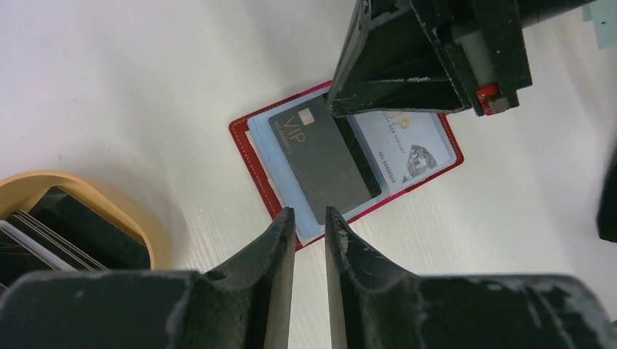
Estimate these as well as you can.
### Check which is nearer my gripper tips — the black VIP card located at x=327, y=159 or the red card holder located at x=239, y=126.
Of the red card holder and the black VIP card located at x=327, y=159, the fingertips are closer to the black VIP card.

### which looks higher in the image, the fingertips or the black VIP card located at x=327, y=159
In the image, the black VIP card located at x=327, y=159 appears higher than the fingertips.

